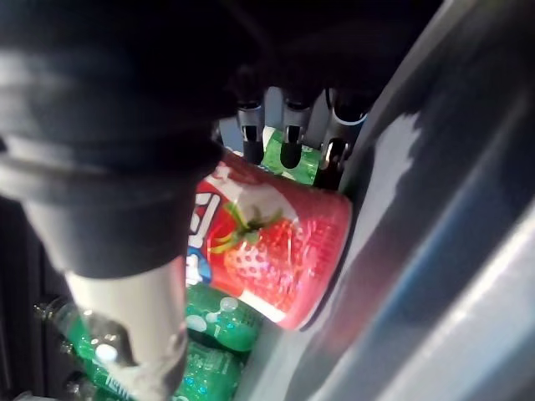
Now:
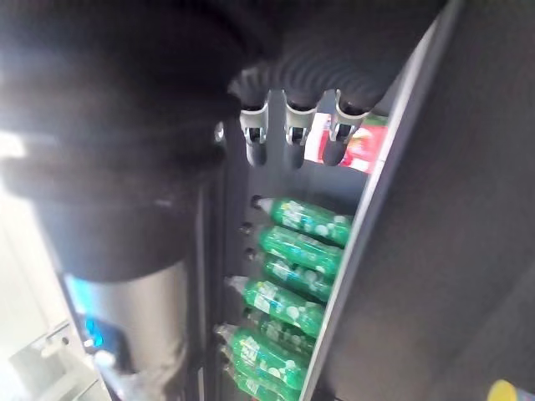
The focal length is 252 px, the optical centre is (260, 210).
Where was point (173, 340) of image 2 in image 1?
on the gripper
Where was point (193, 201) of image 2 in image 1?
on the gripper
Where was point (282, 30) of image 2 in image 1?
on the gripper
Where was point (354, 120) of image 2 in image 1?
moved
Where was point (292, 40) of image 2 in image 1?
on the gripper
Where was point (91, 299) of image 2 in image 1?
on the gripper
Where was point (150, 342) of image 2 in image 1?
on the gripper
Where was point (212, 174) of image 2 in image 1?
on the gripper
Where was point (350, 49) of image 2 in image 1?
on the gripper
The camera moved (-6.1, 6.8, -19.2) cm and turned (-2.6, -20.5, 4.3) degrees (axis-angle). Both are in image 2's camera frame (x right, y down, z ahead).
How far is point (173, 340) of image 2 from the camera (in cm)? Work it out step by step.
Match in image 1: it moves with the camera, so can't triangulate
Depth: about 9.7 cm
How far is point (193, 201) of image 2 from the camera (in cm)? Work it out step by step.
Match in image 1: it moves with the camera, so can't triangulate
Depth: about 6.5 cm
